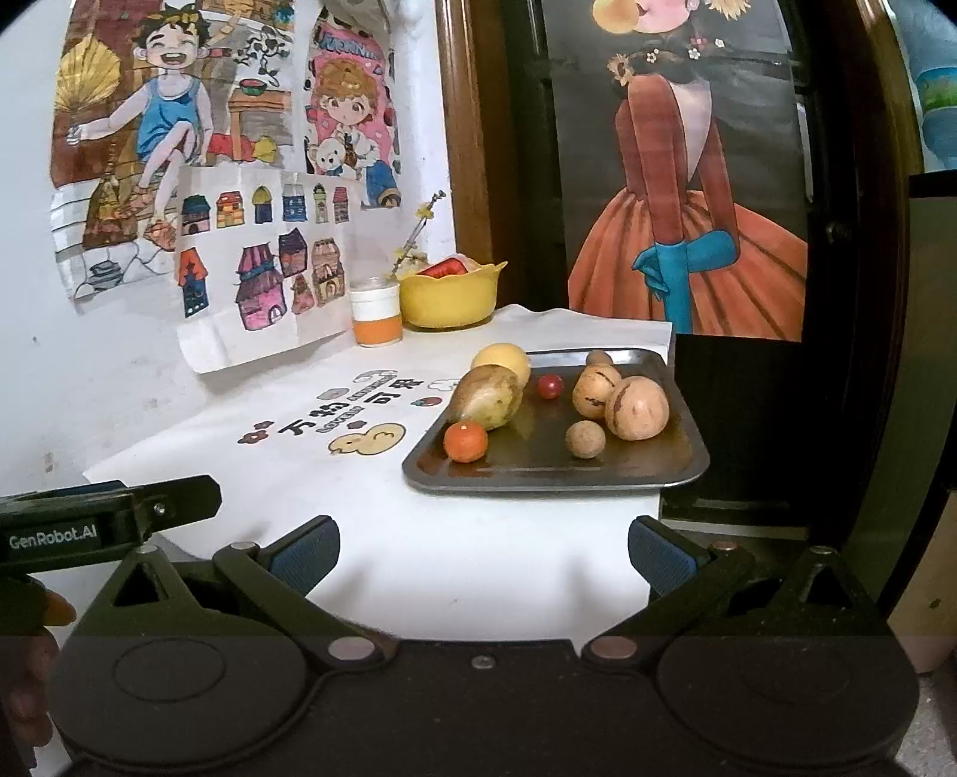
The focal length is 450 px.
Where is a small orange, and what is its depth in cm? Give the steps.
Location: (466, 441)
Edge pixels: (444, 441), (488, 441)
Span in the image = 488 − 444 = 44 px
True span ≈ 3.2 cm
Depth = focal length × true span ÷ span in the image = 450 × 3.2 ÷ 44 = 32.7 cm
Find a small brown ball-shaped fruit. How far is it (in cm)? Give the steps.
Location: (636, 413)
Edge pixels: (633, 377), (640, 439)
Span in the image = √((640 − 633)² + (439 − 377)²) = 62 px
True span ≈ 4.6 cm
Depth = focal length × true span ÷ span in the image = 450 × 4.6 ÷ 62 = 33.4 cm
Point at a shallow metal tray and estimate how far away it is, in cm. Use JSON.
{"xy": [526, 457], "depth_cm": 32.4}
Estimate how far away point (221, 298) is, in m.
0.476
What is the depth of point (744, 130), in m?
0.734
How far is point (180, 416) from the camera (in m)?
0.440
